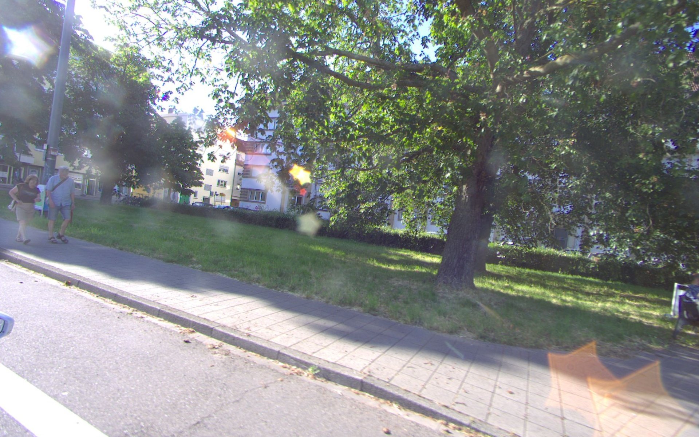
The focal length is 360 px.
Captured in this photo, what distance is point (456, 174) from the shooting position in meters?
8.54

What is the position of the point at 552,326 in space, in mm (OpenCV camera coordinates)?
(3411, 1595, 6071)

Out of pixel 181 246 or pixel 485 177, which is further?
pixel 181 246

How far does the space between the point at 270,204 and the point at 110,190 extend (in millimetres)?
21760

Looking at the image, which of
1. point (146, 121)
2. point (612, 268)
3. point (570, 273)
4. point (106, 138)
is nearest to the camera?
point (612, 268)

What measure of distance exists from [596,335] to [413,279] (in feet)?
14.1

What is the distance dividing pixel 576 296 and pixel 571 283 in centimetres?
526

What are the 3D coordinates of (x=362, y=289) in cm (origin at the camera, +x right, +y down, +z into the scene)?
(23, 116, 702)

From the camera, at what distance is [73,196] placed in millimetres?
8815

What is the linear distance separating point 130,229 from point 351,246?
35.3 feet

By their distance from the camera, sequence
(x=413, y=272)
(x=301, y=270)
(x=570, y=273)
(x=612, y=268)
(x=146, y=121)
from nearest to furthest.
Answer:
(x=301, y=270)
(x=413, y=272)
(x=612, y=268)
(x=570, y=273)
(x=146, y=121)

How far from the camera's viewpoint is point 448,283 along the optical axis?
28.0ft

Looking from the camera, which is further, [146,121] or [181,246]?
[146,121]

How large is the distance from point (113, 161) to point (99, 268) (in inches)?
948

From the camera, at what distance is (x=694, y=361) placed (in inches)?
209

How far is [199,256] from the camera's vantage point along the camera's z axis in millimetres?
8673

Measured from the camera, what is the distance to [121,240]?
9616mm

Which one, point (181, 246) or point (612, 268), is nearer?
point (181, 246)

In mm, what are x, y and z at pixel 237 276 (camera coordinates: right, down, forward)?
(-2274, 941, 7215)

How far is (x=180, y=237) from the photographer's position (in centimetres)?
1213

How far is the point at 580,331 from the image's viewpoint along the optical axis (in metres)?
5.98

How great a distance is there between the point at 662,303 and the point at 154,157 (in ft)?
93.5

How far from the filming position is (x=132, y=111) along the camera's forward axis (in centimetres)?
2777
